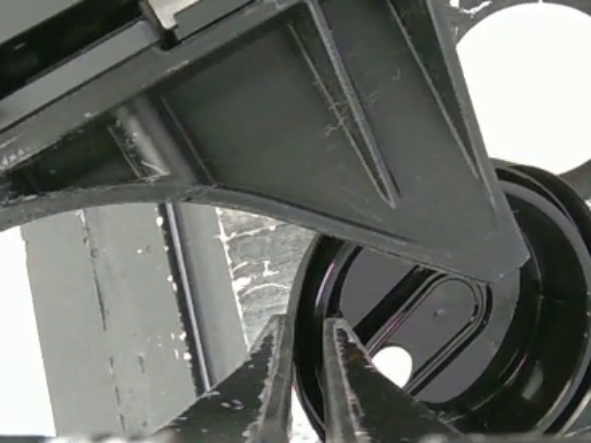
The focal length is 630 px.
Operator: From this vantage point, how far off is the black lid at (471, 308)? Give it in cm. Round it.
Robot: 17 centimeters
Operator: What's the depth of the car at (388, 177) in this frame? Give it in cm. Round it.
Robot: not in this picture
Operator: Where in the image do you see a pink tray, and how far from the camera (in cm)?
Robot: not visible
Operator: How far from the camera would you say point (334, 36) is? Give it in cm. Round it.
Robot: 13 centimeters
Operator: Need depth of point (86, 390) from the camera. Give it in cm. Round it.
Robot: 46 centimeters
